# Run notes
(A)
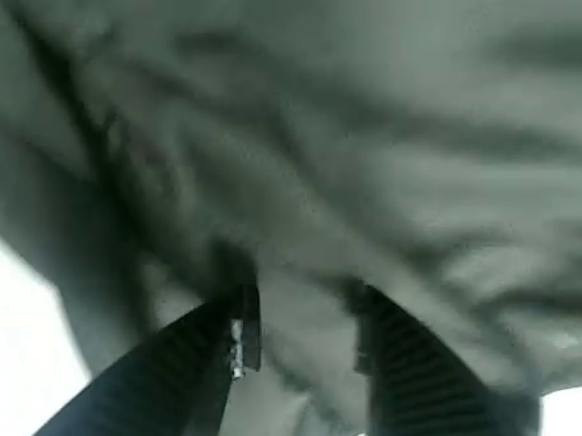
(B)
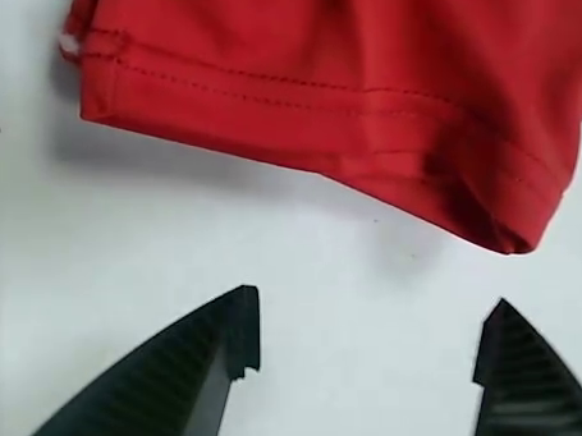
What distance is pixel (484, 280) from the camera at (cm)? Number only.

19.6

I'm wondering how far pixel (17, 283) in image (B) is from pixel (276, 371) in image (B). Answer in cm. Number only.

8.1

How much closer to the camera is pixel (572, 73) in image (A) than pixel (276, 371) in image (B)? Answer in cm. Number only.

5.2

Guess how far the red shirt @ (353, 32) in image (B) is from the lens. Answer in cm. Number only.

13.6

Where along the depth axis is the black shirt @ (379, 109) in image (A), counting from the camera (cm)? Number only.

13.1

